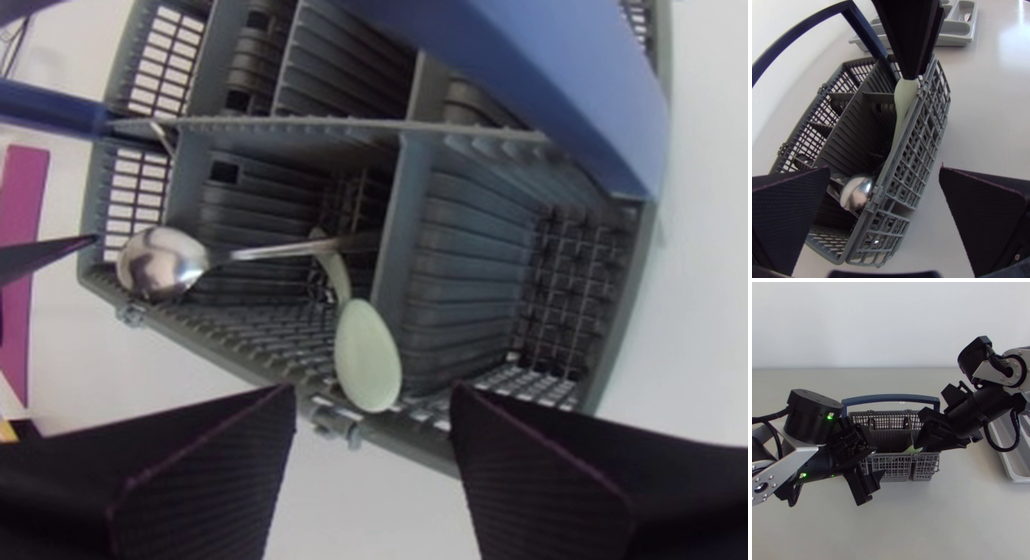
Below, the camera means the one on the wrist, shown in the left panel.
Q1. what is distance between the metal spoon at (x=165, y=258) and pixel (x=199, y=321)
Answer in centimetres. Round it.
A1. About 3 centimetres.

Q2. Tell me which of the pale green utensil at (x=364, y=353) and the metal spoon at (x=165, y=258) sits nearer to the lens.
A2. Should be the pale green utensil.

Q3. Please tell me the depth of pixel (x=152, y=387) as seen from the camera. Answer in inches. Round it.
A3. About 15 inches from the camera.

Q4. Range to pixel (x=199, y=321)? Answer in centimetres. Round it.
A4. 17 centimetres.

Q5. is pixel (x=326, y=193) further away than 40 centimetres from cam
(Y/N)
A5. N

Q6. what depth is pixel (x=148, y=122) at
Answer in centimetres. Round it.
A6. Maybe 18 centimetres.

